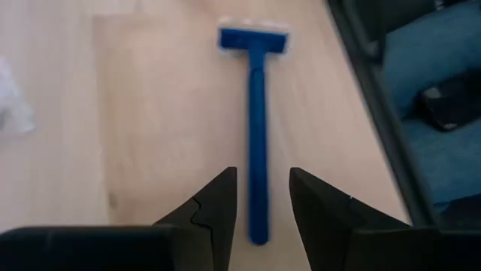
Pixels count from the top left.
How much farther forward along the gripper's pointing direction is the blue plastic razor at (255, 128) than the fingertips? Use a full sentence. For the fingertips to be even with the blue plastic razor at (255, 128), the arm must advance 2.5 cm.
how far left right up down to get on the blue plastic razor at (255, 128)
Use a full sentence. The lateral and vertical move bringing the gripper in line with the blue plastic razor at (255, 128) is 0.3 cm left and 1.7 cm up.
